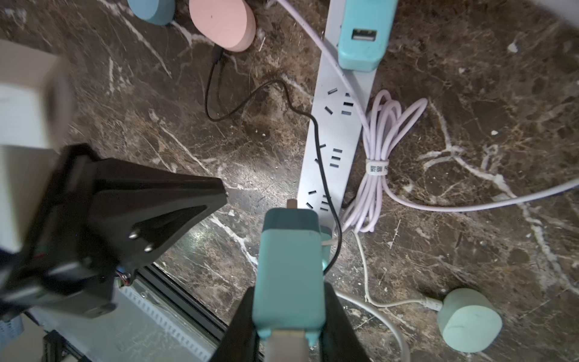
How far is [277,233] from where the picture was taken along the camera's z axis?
0.284 ft

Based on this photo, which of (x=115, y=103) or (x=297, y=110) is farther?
(x=115, y=103)

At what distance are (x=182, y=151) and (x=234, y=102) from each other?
0.324 ft

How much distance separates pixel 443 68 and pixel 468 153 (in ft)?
0.231

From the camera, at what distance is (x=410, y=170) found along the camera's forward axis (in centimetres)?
19.2

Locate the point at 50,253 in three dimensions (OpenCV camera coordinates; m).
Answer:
(-0.120, 0.034, 0.102)

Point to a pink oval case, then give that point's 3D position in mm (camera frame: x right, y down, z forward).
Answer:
[222,23], at (-58, -128, 178)

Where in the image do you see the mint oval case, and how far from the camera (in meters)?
[468,319], 0.195 meters

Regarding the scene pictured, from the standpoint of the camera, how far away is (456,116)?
0.169m

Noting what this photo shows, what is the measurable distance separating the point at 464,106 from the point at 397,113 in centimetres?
5.4

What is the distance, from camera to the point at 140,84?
248 millimetres

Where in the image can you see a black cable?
(326,188)

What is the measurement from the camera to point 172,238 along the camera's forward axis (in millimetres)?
161

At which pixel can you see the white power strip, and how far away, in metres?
(336, 132), 0.173 metres

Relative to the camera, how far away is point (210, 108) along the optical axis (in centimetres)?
23.0

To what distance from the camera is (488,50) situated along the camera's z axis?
15.2 centimetres

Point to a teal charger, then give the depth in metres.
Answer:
(289, 266), 0.078 metres

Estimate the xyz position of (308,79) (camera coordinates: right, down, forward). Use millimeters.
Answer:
(19, -89, 193)

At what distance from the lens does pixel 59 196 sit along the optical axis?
121 millimetres

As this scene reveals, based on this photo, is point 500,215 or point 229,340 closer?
point 229,340

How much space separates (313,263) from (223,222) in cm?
22.2
